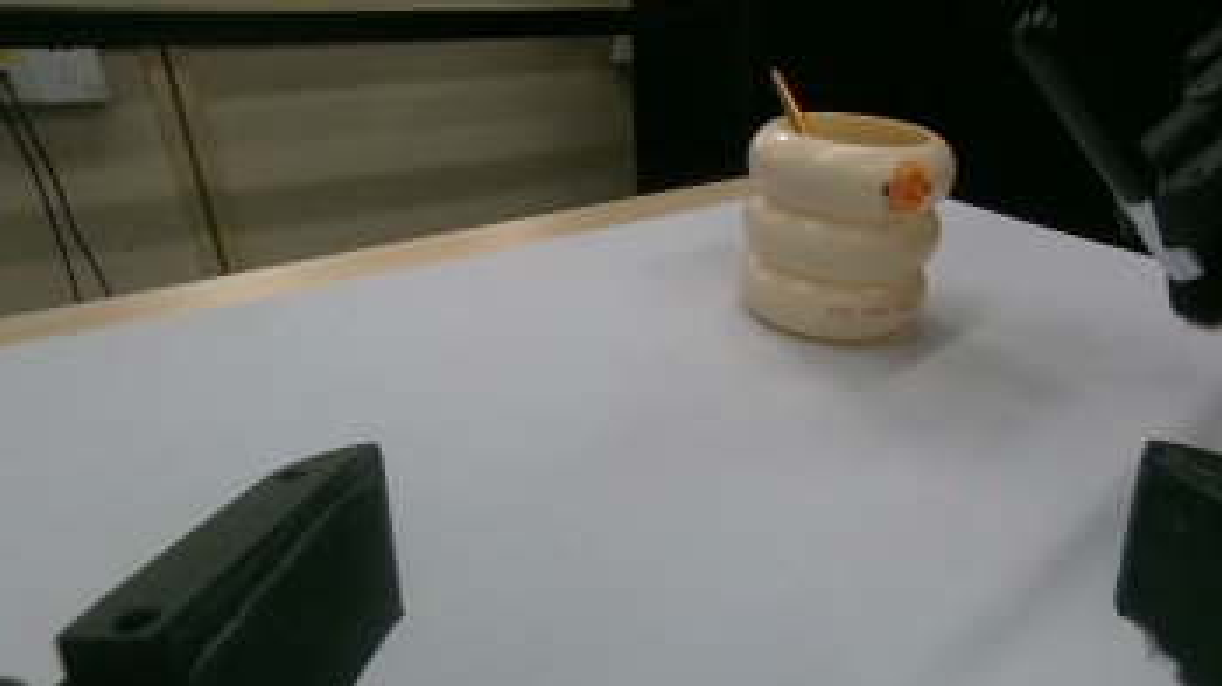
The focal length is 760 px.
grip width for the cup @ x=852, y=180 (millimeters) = 97
